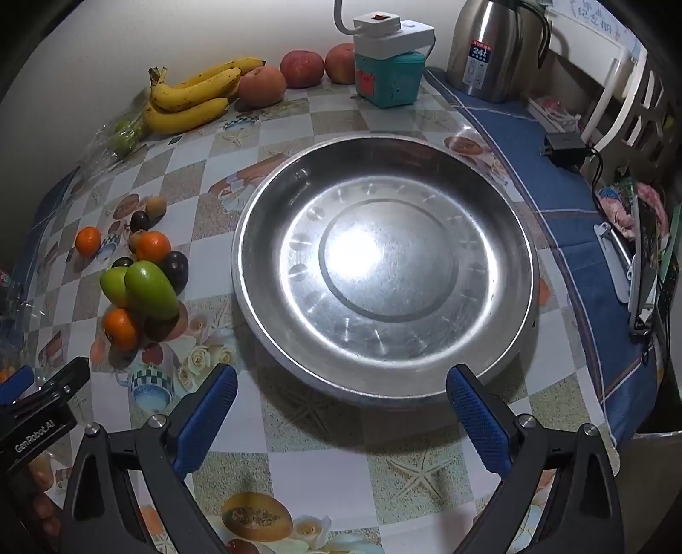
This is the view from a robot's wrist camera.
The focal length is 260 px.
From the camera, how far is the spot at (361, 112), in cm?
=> ~28.9 cm
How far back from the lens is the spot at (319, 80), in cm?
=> ~32.7 cm
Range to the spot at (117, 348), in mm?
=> ~163 mm
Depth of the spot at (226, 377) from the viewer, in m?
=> ~0.093 m
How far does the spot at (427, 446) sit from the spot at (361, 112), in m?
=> ~0.375 m
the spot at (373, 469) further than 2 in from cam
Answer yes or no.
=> yes
